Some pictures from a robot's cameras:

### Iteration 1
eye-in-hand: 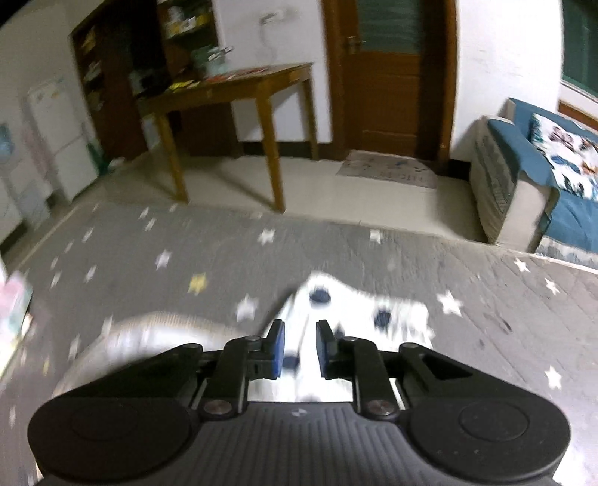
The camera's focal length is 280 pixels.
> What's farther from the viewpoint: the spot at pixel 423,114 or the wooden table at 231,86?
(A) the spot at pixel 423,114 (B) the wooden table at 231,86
A
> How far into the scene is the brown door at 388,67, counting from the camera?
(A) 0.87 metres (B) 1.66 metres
B
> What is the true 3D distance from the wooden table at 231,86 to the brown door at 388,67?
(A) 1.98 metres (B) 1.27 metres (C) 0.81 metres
B
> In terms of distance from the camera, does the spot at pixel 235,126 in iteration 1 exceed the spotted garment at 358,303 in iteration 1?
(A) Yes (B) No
A
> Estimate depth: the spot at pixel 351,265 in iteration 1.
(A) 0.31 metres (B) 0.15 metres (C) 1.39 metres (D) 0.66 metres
A

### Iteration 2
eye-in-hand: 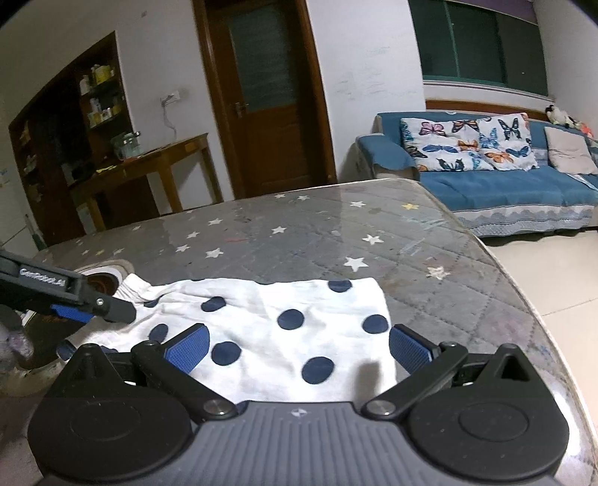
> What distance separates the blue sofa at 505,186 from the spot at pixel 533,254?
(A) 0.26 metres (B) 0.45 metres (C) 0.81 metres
B
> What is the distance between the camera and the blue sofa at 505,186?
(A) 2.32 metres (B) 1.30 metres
B
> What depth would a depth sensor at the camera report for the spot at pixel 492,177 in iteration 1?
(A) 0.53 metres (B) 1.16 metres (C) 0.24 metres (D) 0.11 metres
B
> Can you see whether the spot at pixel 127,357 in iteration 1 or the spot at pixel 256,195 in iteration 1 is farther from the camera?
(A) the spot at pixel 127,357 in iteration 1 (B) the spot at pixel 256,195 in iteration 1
B
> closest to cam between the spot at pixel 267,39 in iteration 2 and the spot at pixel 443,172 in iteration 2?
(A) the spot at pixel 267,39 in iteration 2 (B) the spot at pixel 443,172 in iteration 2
B
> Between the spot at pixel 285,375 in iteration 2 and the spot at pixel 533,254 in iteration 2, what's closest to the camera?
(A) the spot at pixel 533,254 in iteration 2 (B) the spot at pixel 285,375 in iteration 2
B
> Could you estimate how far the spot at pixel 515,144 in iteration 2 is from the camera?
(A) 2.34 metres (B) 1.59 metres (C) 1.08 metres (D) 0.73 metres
B
